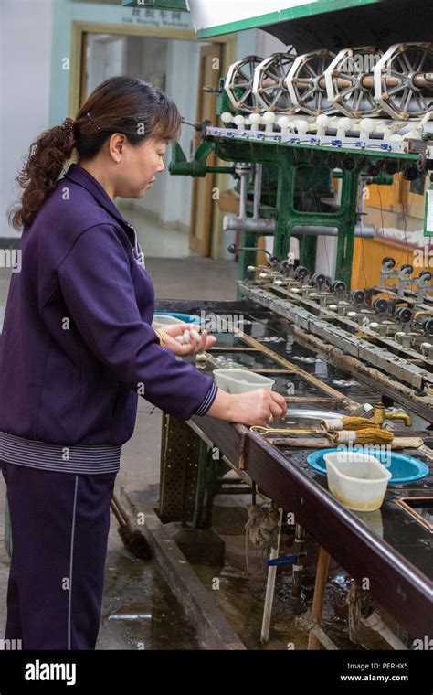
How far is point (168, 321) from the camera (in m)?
3.193
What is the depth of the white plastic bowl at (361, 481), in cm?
196.7
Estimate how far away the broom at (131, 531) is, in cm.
399.4
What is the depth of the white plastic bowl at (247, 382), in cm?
253.5
